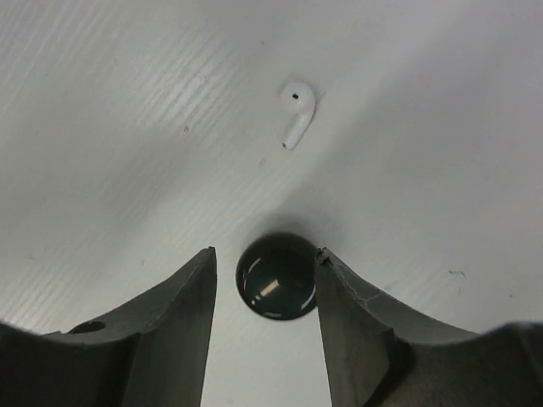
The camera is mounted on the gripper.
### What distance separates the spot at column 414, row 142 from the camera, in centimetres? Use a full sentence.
In this image, the depth of the spot at column 414, row 142 is roughly 19.2 cm.

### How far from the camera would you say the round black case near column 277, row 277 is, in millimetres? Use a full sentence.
Along the camera's viewing axis, the round black case near column 277, row 277 is 194 mm out.

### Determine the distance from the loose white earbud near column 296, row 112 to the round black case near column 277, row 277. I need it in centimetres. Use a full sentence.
The actual distance between the loose white earbud near column 296, row 112 and the round black case near column 277, row 277 is close to 8.5 cm.

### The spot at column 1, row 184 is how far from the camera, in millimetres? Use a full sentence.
From the viewpoint of this photo, the spot at column 1, row 184 is 207 mm away.

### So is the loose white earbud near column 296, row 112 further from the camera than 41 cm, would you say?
no

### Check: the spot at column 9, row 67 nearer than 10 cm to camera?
no

